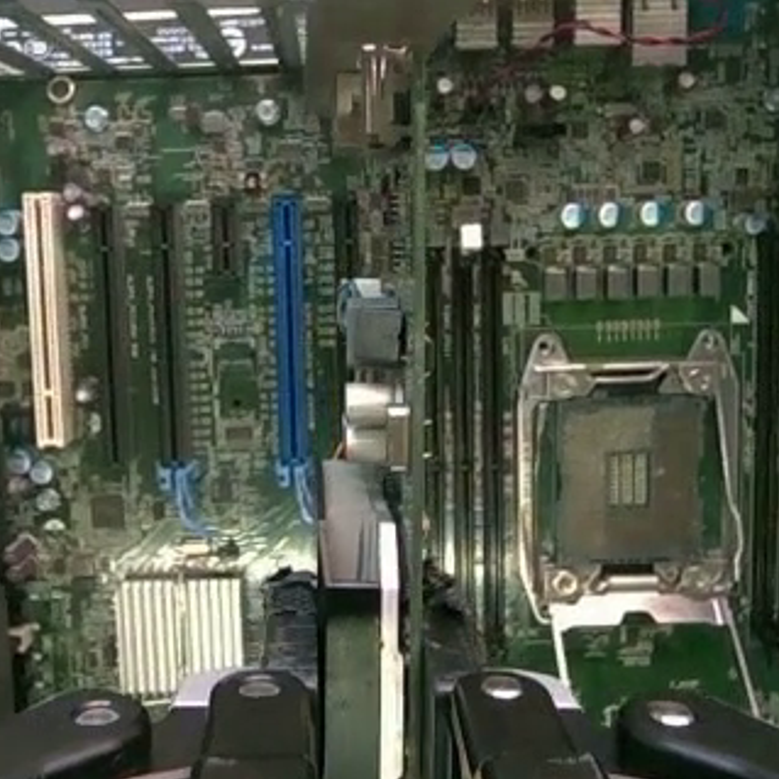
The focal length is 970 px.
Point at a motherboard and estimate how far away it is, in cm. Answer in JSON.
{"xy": [641, 306], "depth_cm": 32.8}
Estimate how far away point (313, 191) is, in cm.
32.7
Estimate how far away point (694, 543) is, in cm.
33.4
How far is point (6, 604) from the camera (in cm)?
32.1
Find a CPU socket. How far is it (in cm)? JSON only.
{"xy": [628, 445], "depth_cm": 33.2}
